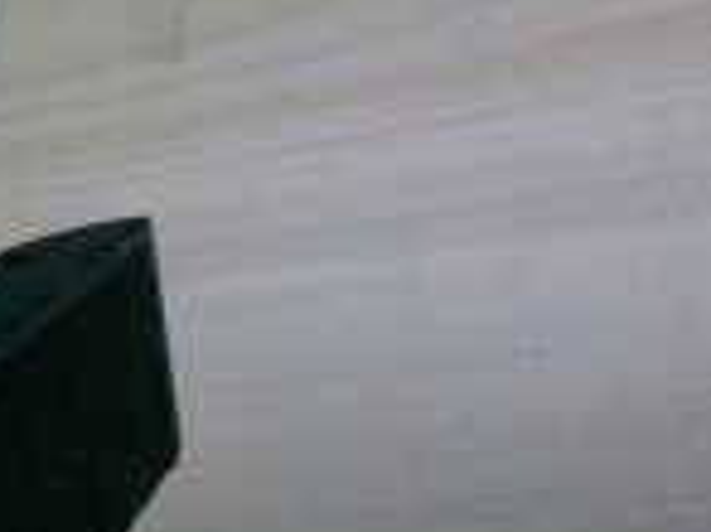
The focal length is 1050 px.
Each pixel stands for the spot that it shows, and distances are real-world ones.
What distance separates the spot at (249, 447) from the spot at (224, 379)? -> Approx. 0.4 inches
Does the spot at (515, 515) sit beyond the 3 inches mark from the camera? Yes or no? -> Yes
I want to know how far the spot at (394, 7) is from the camera. -> Approx. 6.8 inches
Along the optical axis, what's the offset from the spot at (592, 408) to the spot at (408, 70)? -> Approx. 1.2 inches
From the viewpoint of this shot, is the spot at (684, 215) under 10 inches away? Yes or no? -> Yes
The spot at (224, 379) is how far from the camera? -> Approx. 6.0 inches
How far into the scene is the spot at (249, 447), counting from the camera? -> Approx. 5.8 inches
